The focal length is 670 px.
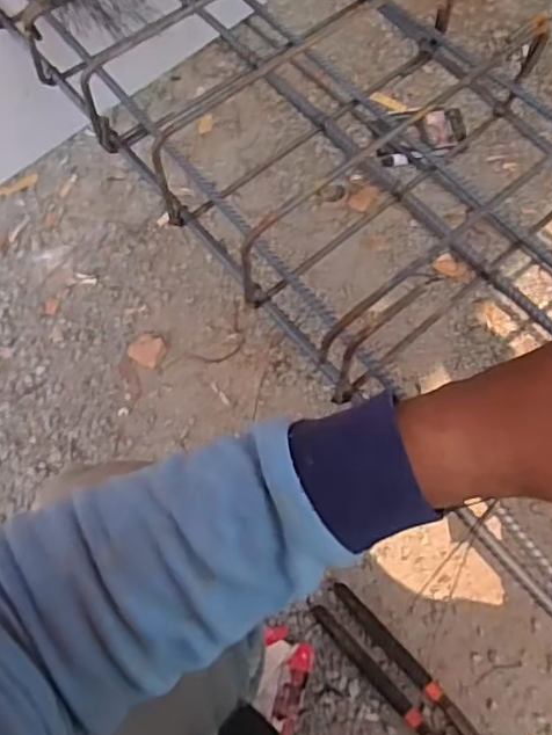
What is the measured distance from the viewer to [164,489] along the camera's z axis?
266 millimetres

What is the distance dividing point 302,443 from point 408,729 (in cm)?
49.1

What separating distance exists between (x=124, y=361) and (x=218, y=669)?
0.47 meters

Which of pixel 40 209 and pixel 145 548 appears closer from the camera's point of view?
pixel 145 548

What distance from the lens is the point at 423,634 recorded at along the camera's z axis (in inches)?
25.86

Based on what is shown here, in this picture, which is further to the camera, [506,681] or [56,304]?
[56,304]

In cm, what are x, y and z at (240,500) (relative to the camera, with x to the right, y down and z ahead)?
(-1.3, 4.8, 25.4)

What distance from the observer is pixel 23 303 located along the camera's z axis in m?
0.82

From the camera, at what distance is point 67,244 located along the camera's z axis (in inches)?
33.12

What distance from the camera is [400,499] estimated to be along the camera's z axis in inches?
9.67

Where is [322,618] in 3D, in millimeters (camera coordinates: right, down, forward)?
(45, 233, 661)

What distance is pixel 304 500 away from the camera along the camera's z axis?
0.25 meters

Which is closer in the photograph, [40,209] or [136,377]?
[136,377]

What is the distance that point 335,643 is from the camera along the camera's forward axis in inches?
25.95

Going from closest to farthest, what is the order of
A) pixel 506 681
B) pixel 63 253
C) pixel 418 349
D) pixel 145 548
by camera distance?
pixel 145 548
pixel 506 681
pixel 418 349
pixel 63 253

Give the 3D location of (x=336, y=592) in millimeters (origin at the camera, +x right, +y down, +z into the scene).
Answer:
(60, 216, 679)

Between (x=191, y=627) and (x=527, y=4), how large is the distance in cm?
100.2

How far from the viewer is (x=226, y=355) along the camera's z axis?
2.556 feet

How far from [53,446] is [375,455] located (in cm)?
58.4

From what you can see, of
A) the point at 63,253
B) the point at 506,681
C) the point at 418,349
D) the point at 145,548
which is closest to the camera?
the point at 145,548

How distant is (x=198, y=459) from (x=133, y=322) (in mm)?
549

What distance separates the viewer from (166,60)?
89.1 cm

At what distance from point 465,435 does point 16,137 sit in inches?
31.01
